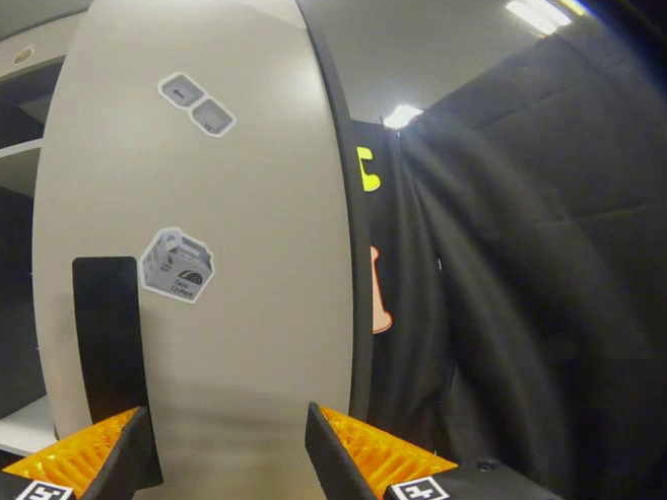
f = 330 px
Say how much deeper the spot at (404,171) sits than the spot at (242,186). No need to be exact.
39 inches
How far away does the spot at (196,54) sit from the point where this was shot? No need to be exact.
11 inches
Of the spot at (347,468) and the spot at (134,229), which sits deeper in the scene?
The spot at (134,229)
From where this photo was taken, how far away is the spot at (187,174)? No need to be exact.
10 inches
how far is it the spot at (242,186) to the spot at (347,468)
No need to be exact.
10 inches
How far is it from the spot at (404,171) over to the spot at (347,465)? No need to be exact.
50 inches
Find the depth of the spot at (347,465). No need to be exact.
4 inches
